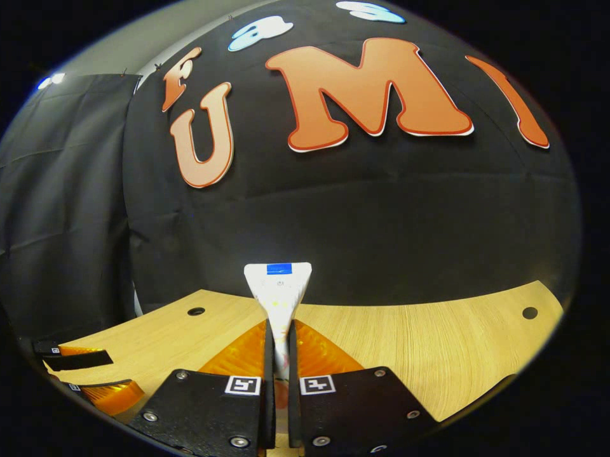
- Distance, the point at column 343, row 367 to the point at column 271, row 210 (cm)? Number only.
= 39.1
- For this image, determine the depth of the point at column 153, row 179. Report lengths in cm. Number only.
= 55.6
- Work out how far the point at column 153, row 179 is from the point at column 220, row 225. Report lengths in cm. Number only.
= 36.8
